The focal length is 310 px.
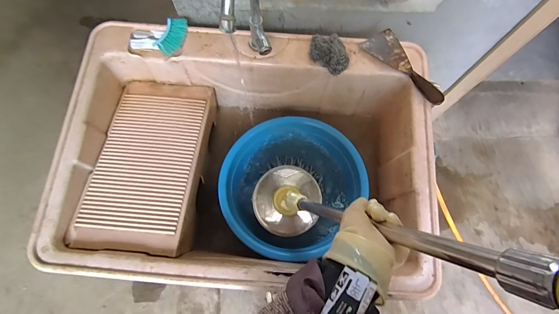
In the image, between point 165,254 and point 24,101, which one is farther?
point 24,101

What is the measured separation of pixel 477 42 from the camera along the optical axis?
0.85 metres

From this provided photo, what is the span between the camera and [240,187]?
80.1 centimetres

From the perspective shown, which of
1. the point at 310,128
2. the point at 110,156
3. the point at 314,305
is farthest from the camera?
the point at 310,128

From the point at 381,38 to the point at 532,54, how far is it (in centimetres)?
133.9

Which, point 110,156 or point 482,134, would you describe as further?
point 482,134

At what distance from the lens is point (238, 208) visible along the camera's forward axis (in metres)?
0.77

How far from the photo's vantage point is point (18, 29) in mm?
1567

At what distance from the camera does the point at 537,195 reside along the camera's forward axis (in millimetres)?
1448

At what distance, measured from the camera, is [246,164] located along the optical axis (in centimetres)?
82.9

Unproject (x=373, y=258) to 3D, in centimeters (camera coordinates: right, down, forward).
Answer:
(10.1, 10.9, 33.5)

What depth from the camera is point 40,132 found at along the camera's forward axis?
62.12 inches

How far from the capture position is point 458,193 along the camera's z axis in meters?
1.43

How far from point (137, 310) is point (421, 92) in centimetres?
132.9

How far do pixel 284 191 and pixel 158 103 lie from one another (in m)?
0.39

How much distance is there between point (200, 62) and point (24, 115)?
54.23 inches

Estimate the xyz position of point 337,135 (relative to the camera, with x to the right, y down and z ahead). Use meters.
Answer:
(0.145, -0.054, 0.781)

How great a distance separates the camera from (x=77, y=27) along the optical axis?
165.3 cm

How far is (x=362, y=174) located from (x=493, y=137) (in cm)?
115.9

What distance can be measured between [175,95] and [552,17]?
965 millimetres

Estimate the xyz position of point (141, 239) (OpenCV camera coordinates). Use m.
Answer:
(-0.275, 0.166, 0.624)

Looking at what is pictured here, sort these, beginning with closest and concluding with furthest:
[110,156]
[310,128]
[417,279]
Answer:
1. [417,279]
2. [110,156]
3. [310,128]

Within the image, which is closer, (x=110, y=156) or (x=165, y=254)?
(x=165, y=254)
